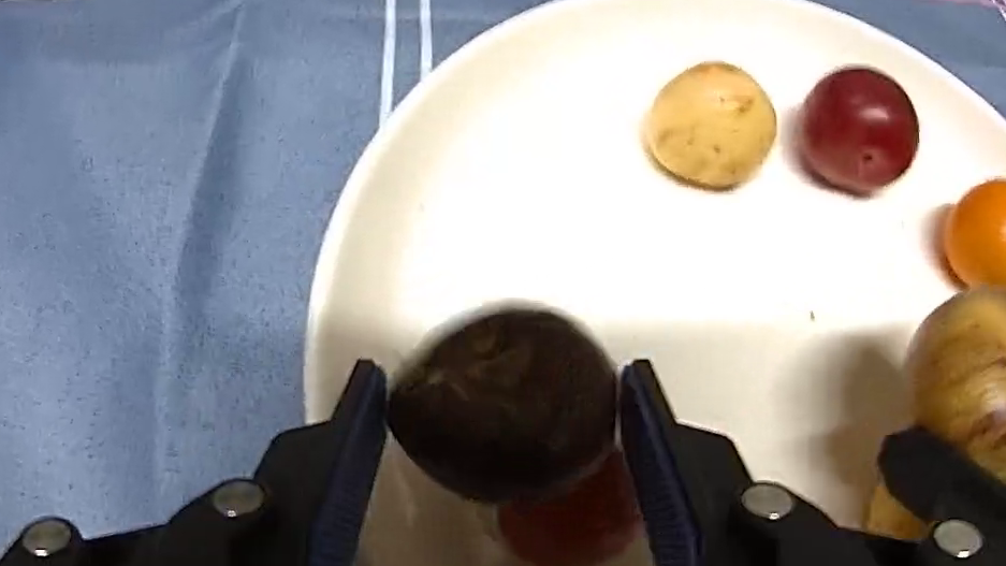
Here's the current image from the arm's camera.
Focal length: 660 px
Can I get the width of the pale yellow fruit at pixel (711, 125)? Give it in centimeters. 4 centimeters.
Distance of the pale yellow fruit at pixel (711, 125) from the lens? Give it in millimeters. 177 millimeters.
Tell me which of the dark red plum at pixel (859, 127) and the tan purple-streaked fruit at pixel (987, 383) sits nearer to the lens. The tan purple-streaked fruit.
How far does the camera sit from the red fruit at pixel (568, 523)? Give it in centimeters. 12 centimeters.
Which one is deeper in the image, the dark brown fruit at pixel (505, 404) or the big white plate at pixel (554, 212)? The big white plate.
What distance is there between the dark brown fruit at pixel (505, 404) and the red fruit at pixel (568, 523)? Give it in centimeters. 3 centimeters.
